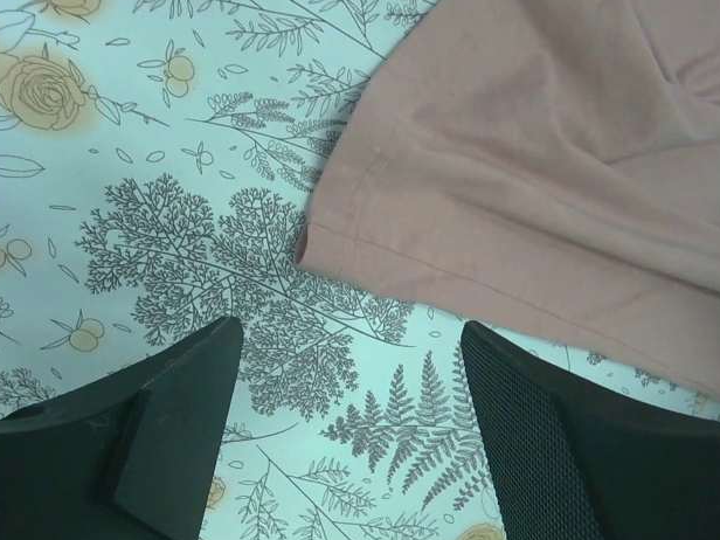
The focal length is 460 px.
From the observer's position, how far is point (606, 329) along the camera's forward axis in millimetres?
281

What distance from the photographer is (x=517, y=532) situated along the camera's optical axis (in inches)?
3.93

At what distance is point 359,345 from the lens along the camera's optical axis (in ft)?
0.76

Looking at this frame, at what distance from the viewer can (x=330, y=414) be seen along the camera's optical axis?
0.23 m

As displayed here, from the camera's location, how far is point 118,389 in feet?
0.28

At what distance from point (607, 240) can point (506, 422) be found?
0.671 feet

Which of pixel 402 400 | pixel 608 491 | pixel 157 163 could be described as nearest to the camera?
pixel 608 491

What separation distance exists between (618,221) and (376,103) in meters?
0.16

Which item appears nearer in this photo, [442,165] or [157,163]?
[157,163]

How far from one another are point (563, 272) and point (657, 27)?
0.477 ft

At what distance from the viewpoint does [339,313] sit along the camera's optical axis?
0.23 meters

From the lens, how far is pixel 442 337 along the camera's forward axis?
0.806 ft

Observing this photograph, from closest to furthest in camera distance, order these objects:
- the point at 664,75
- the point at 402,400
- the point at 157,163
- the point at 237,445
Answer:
the point at 157,163, the point at 237,445, the point at 402,400, the point at 664,75

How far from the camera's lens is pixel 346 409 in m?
0.23

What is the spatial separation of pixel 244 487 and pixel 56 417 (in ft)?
0.58

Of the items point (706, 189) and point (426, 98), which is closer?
point (426, 98)

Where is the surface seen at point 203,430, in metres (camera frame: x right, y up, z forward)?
(-0.040, -0.041, 0.115)

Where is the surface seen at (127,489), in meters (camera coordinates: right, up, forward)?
(-0.040, -0.038, 0.077)

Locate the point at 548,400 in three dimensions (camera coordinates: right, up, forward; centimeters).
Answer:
(3.5, -2.4, 8.4)

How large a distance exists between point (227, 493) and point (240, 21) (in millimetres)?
217

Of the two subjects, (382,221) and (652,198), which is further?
(652,198)

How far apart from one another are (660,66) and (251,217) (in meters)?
0.25

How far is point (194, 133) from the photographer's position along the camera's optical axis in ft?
0.63
